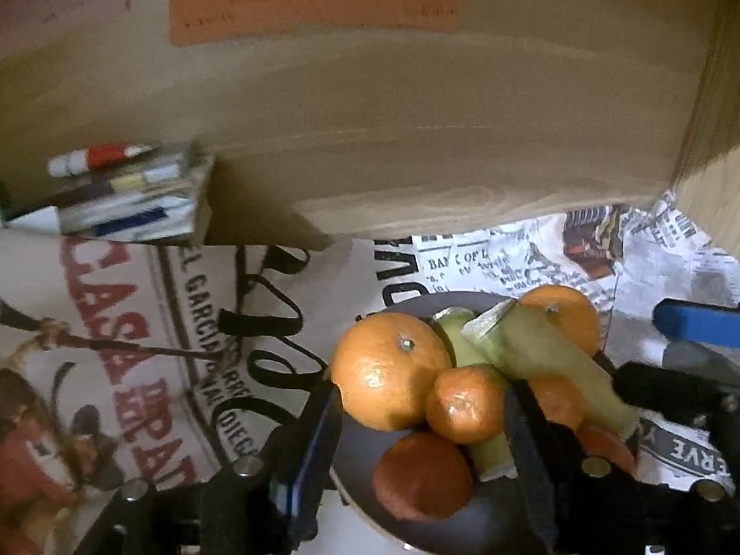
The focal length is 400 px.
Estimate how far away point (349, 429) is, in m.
0.209
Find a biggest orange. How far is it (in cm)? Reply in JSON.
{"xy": [387, 369], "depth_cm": 19.3}
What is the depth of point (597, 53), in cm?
29.6
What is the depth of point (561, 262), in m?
0.389
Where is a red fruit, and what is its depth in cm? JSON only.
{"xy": [423, 477], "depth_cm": 16.3}
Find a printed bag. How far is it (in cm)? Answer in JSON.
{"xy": [96, 357], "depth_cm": 16.8}
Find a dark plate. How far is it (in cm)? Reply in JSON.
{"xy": [365, 496], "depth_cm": 17.7}
